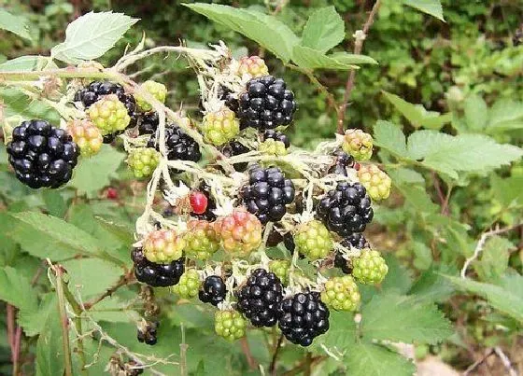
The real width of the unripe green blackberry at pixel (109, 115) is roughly 1.3 centimeters.
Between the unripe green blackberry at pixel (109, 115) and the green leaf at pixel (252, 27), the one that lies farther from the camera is the green leaf.
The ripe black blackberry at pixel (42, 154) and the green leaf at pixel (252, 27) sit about 10.1 centimeters from each other.
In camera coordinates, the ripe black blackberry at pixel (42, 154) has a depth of 31.6 centimeters.
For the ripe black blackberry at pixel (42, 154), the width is 2.1 centimeters.
